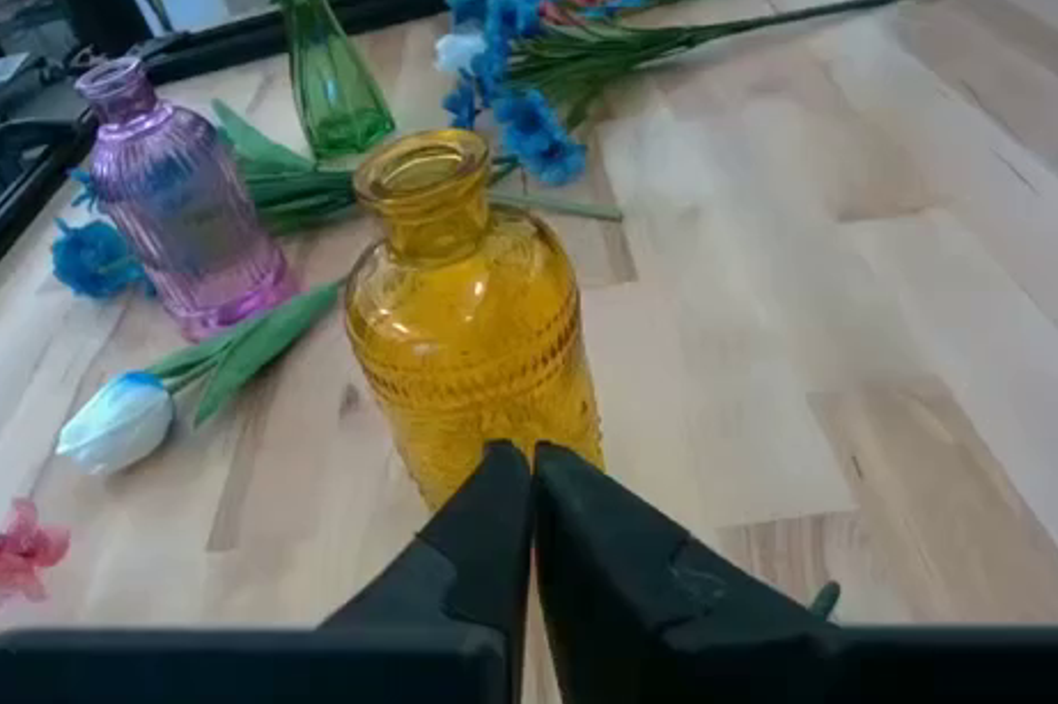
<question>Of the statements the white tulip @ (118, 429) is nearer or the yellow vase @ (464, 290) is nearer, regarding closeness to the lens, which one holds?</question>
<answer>The yellow vase is nearer.</answer>
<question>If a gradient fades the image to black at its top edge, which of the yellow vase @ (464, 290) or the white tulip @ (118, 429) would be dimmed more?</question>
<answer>The yellow vase.</answer>
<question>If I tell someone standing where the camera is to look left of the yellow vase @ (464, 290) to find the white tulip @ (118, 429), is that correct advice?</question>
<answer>Yes.</answer>
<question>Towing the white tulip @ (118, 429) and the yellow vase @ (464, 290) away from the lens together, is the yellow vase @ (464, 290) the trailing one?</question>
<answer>Yes.</answer>
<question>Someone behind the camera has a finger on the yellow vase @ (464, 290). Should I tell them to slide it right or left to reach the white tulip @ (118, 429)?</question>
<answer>Left.</answer>
